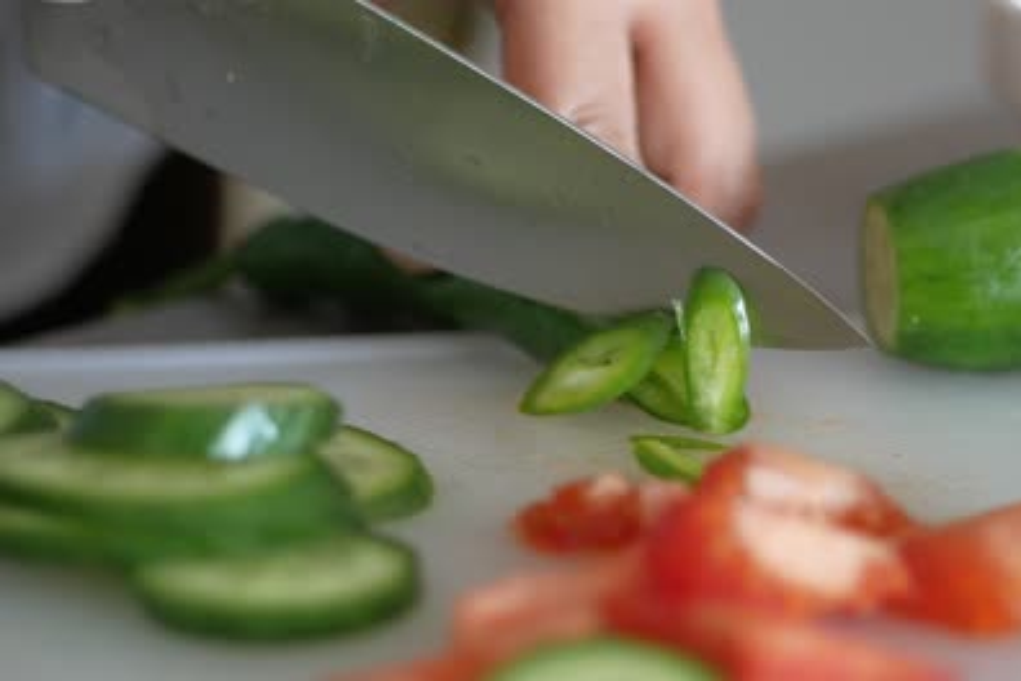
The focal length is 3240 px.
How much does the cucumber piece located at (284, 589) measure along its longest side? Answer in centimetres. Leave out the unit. 4.6
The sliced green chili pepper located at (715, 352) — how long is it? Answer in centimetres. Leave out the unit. 3.2
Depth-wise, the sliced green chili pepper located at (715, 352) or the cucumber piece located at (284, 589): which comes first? cucumber piece
